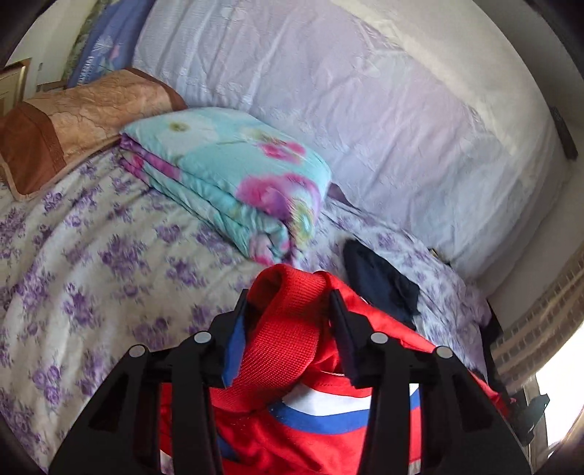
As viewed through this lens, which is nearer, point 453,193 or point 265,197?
point 265,197

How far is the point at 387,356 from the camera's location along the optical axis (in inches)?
2.46

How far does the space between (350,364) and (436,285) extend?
0.830 metres

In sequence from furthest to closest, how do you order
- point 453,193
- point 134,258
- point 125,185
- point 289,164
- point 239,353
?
point 453,193 > point 289,164 > point 125,185 > point 134,258 > point 239,353

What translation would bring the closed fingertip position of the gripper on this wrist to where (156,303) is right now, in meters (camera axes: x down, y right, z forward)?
(0.044, -0.165, 0.105)

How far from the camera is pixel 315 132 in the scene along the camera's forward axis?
637 millimetres

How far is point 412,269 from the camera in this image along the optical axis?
67.4 cm

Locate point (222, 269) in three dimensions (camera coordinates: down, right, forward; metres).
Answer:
(0.046, -0.104, 0.333)

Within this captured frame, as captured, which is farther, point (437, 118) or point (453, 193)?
point (453, 193)

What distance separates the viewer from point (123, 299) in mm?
207

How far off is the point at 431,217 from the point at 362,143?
35.4 cm

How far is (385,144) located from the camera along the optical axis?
61.9 cm

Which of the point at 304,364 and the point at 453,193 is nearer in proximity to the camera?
the point at 304,364

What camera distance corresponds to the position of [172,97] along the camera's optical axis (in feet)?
1.702

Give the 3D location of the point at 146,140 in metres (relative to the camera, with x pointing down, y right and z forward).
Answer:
(-0.185, -0.269, 0.327)

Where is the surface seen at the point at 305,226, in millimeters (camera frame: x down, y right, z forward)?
(-23, 26, 379)

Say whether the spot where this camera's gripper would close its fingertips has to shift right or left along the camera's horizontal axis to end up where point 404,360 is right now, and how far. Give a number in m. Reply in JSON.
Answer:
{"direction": "right", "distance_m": 0.038}

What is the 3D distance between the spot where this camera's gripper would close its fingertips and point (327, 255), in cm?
42.8

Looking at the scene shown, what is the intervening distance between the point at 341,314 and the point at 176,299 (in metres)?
0.239

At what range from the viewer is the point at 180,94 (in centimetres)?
58.2

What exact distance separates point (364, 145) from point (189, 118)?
0.511 m

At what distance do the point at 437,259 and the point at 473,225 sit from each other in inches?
7.82

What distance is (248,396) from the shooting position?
3.71 inches

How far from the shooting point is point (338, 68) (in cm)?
50.5

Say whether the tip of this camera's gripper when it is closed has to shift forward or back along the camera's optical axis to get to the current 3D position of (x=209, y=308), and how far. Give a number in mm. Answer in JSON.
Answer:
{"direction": "forward", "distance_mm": 146}

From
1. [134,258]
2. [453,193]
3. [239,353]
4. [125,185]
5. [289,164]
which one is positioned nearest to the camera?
[239,353]

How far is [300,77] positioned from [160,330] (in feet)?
2.268
